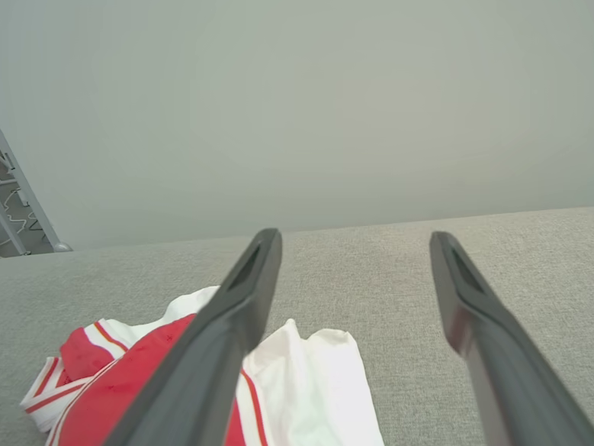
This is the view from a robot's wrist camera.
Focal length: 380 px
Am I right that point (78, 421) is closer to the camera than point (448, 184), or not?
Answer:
Yes.
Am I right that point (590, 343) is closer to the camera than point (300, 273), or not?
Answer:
Yes.
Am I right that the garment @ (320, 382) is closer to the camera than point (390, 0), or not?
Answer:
Yes.
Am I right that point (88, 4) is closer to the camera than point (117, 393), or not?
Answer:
No.
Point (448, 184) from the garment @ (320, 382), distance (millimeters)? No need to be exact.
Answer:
476 millimeters.
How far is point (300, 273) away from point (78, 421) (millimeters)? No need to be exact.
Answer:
215 millimeters.
